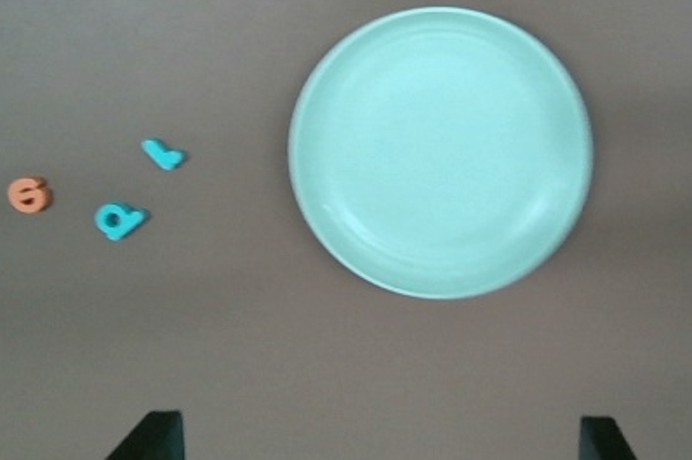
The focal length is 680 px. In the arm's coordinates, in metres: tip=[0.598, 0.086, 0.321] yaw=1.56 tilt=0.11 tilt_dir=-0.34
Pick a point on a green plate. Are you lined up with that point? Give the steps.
Green plate: pixel (442, 151)
Spot straight below the gripper: (428, 171)
Gap right in the image ~ 0.010 m
Gap up in the image ~ 0.013 m
Image right, in the arm's axes = (cos(yaw), sin(yaw)) = (cos(1.56), sin(1.56)) = (0.011, 1.000)
Image up, in the arm's axes = (-sin(yaw), cos(yaw)) = (-1.000, 0.011)
Move = gap right * image right + gap up * image up = 0.010 * (0.011, 1.000) + 0.013 * (-1.000, 0.011) = (-0.013, 0.010) m
New position = tip + move = (0.598, 0.086) + (-0.013, 0.010) = (0.585, 0.096) m
Distance to move = sqrt((-0.013)**2 + 0.010**2) = 0.016 m
Lined up (within 0.02 m)? 0.016 < 0.02, so yes
